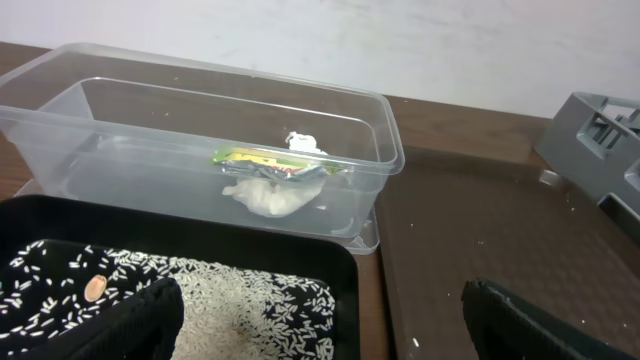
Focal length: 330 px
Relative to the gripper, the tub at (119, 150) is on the left.
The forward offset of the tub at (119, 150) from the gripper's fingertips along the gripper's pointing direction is 0.159 m.
